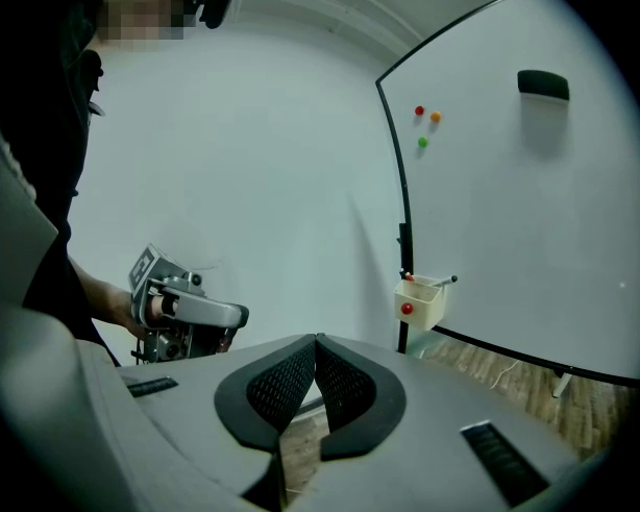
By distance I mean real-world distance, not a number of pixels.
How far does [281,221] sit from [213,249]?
0.333 m

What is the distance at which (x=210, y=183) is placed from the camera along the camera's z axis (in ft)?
1.854

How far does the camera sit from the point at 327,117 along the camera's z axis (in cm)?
80.2

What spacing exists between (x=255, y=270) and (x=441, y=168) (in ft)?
2.513

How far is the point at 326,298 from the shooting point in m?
0.857

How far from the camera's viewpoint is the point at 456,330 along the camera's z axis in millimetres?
331

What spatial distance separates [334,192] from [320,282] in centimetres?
50.4

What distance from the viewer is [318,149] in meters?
0.788

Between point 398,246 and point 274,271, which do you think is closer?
point 274,271

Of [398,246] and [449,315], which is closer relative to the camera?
[449,315]

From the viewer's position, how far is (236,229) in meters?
0.634

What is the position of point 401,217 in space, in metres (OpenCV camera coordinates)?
(0.632, -0.296, 1.119)

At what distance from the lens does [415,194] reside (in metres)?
0.410

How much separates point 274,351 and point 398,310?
414 millimetres

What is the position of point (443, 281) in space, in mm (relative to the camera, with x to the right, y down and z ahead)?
(303, 63, 328)

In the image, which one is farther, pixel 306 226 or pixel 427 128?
pixel 306 226

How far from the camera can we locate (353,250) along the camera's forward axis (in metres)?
0.925

